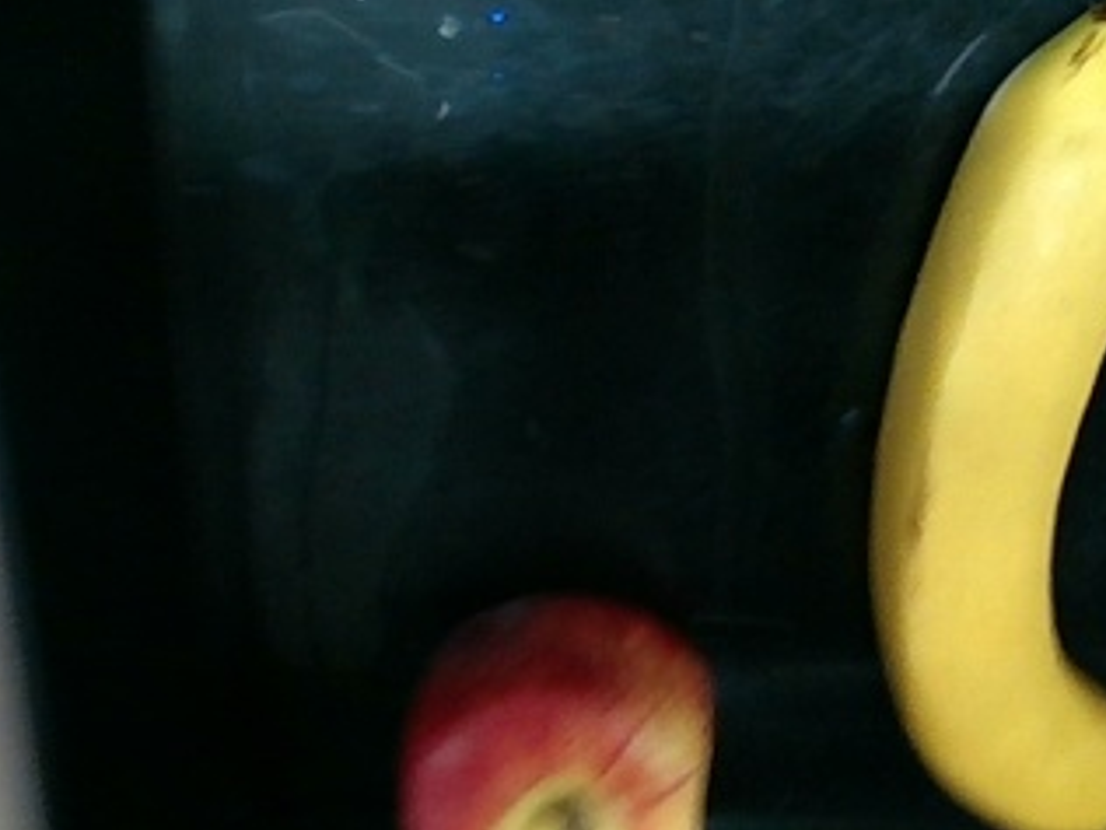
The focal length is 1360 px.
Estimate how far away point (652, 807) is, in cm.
27.7
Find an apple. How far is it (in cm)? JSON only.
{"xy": [561, 712], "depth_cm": 27.5}
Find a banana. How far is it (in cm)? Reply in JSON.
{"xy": [1058, 187], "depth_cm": 25.2}
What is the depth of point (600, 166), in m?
0.28
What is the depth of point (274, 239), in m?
0.29
